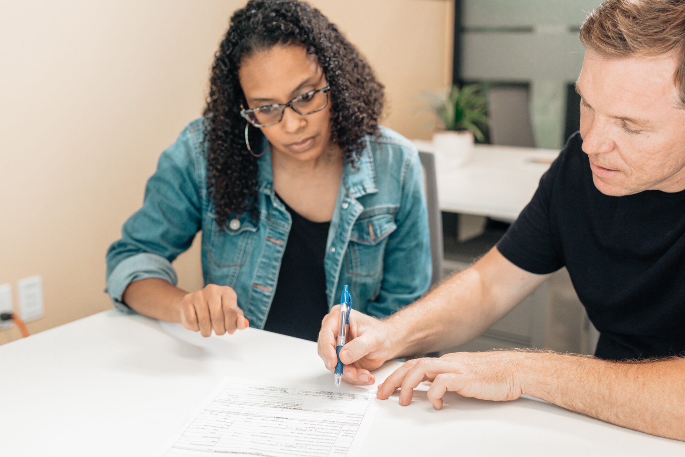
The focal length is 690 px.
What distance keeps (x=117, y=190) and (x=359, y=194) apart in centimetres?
95

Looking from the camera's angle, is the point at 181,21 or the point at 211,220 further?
the point at 181,21

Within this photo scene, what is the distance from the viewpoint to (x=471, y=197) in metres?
2.25

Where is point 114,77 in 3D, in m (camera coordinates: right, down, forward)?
(-0.67, -0.45, 2.07)

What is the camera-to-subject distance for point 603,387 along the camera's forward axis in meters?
0.93

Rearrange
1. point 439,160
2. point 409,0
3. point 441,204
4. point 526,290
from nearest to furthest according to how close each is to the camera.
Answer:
point 526,290, point 441,204, point 439,160, point 409,0

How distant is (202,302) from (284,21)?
0.63 metres

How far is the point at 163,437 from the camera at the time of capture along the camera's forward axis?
926 mm

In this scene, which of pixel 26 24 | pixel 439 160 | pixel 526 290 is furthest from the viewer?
pixel 439 160

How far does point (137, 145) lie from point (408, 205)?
1.01 m

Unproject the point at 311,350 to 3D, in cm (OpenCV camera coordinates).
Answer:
(-5, 21, 120)

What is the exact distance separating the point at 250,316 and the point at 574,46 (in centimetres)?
266

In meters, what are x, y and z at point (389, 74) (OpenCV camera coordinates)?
(0.23, -0.76, 3.41)

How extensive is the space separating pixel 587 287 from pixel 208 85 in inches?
46.9

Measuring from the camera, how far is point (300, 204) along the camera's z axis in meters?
1.58

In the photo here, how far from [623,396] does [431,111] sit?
297 centimetres

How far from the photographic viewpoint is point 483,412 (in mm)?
978

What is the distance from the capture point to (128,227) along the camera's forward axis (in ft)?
4.90

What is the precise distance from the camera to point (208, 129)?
61.0 inches

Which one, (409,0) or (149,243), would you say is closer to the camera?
(149,243)

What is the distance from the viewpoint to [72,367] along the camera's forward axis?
1.14 meters

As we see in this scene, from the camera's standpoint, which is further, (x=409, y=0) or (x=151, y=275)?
(x=409, y=0)

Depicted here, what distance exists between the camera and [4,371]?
1.12 metres
